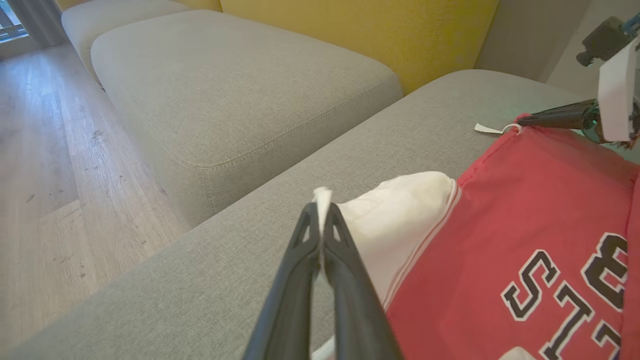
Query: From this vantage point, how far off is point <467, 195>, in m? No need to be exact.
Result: Estimated at 0.24 meters.
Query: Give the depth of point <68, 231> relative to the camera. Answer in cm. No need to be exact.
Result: 70 centimeters.
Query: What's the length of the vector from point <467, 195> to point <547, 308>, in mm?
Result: roughly 109 millimeters
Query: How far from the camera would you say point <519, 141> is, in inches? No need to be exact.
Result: Looks like 12 inches.
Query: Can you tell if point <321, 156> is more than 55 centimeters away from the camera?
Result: no
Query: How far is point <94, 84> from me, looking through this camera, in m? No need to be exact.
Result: Somewhere near 1.42 meters.
